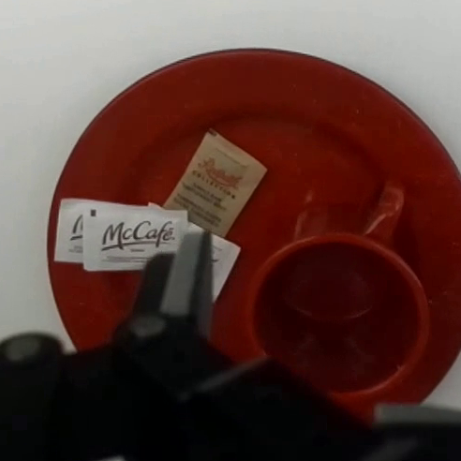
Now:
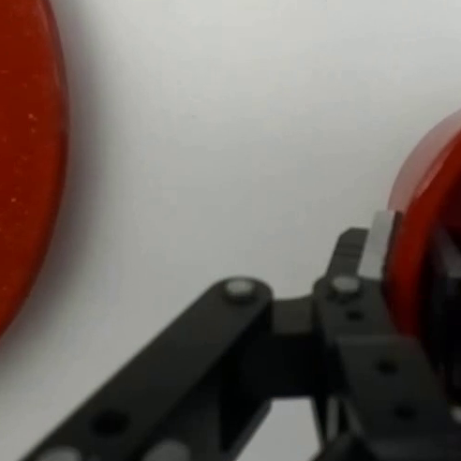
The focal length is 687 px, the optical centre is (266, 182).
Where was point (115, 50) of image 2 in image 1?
out of view
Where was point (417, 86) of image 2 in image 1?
out of view
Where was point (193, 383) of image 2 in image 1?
on the gripper
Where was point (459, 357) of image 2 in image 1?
on the gripper
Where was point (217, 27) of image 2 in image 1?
out of view
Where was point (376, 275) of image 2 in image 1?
on the gripper
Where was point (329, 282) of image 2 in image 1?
on the gripper
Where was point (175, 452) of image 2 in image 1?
on the gripper
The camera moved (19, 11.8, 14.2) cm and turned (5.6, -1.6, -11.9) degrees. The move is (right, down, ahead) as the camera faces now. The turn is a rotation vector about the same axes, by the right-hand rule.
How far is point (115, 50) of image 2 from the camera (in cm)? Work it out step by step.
Same point in image 1: out of view, so can't triangulate
Depth by eye ≈ 25.5 cm
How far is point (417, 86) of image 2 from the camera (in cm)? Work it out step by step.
Same point in image 1: out of view, so can't triangulate
Depth by eye ≈ 23.7 cm
